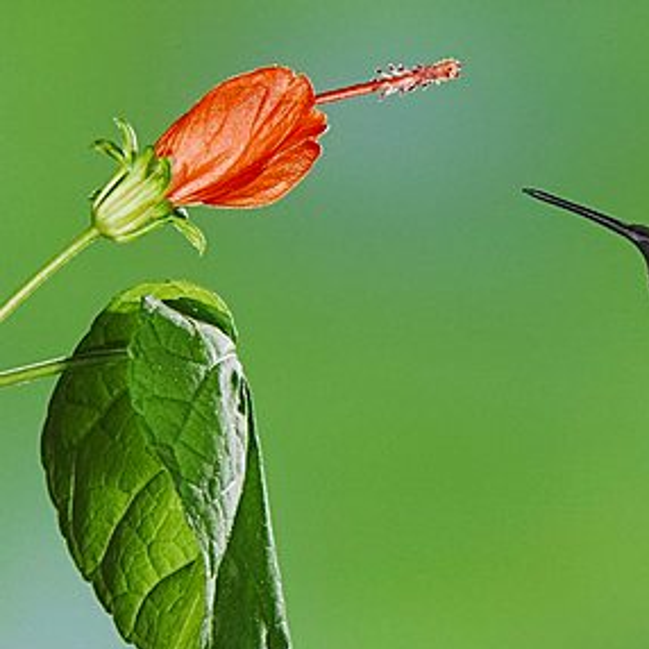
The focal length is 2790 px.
**Question:** How far away does the red flower at (232, 148) sit from the point where this was shot? Give it in cm.
**Answer:** It's roughly 33.4 cm from the lens.

**Question:** Next, the distance between the red flower at (232, 148) and the spot at pixel (280, 110). Give it in cm.
**Answer:** I get 0.7 cm.

**Question:** Is the spot at pixel (146, 164) in excess of 20 cm from the lens? Answer yes or no.
**Answer:** Yes.

**Question:** What depth does the camera see the spot at pixel (178, 364) at? Give it in cm.
**Answer:** It's roughly 31.6 cm from the lens.

**Question:** Give me the range from the camera to the spot at pixel (82, 482). Give it in cm.
**Answer:** 34.8 cm.

**Question:** What's the range from the camera to the spot at pixel (280, 110)? Give it in cm.
**Answer:** About 33.4 cm from the camera.

**Question:** how far between the spot at pixel (178, 364) and the spot at pixel (146, 164)
Give it in cm.
**Answer:** Roughly 3.3 cm in a straight line.

